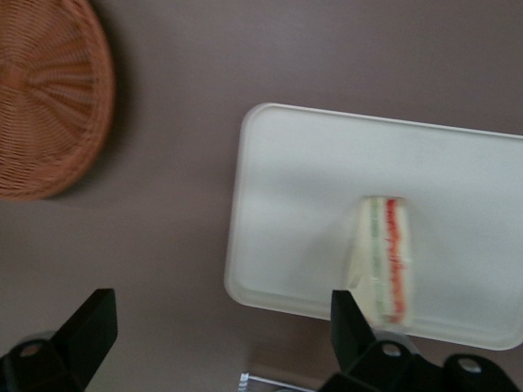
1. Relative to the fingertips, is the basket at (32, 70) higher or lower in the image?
higher
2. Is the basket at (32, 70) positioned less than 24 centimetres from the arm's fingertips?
no
